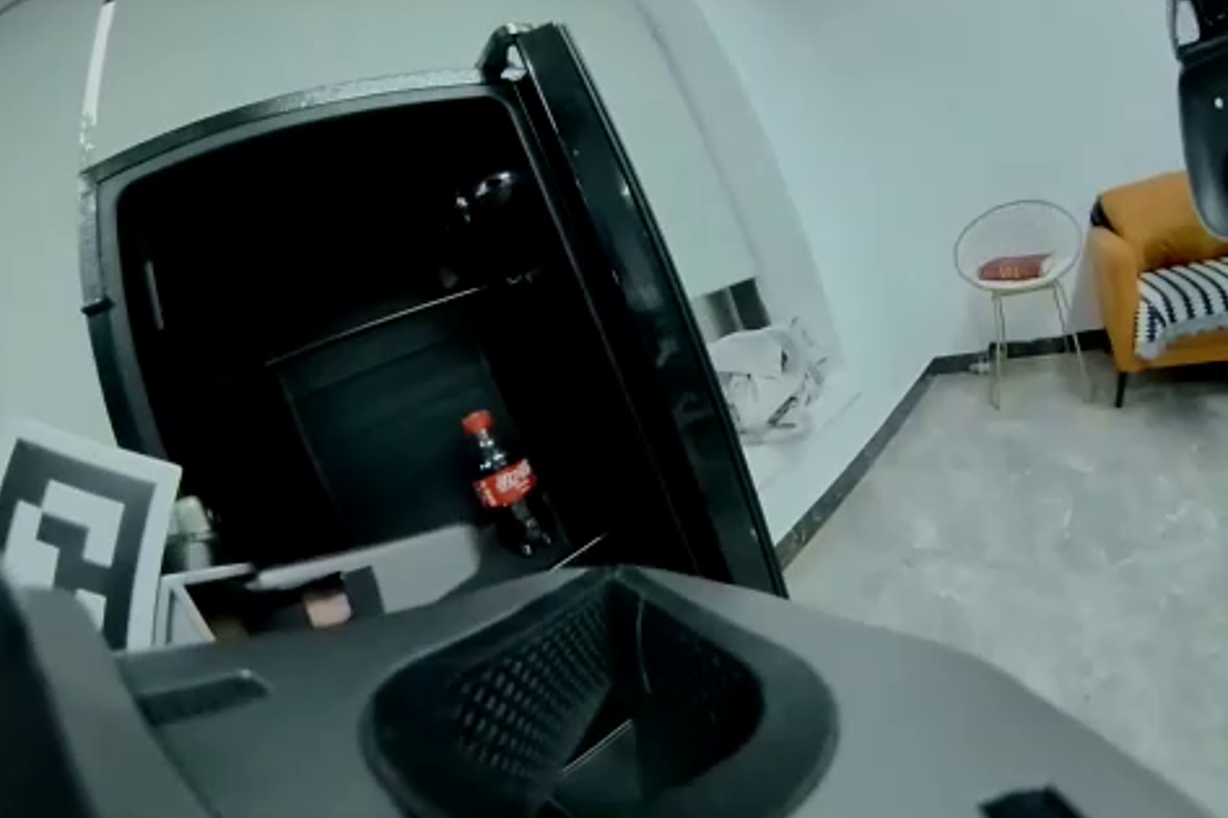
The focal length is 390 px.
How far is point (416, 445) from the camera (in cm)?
51.4
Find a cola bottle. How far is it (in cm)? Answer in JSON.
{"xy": [507, 486], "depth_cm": 37.9}
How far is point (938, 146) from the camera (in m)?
1.339
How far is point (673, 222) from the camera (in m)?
1.143
